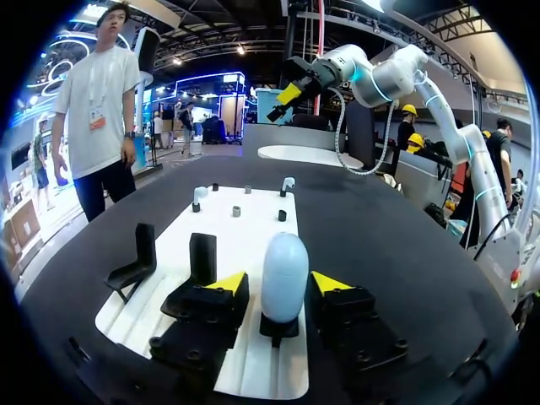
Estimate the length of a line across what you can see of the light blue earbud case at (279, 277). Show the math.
Actual size ≈ 2.2 cm
Edges: (261, 276), (306, 280)
Size in pixels = √((306 − 261)² + (280 − 276)²) = 45 px
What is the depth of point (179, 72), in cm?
442.1
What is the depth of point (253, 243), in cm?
17.8
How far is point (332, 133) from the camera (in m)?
1.285
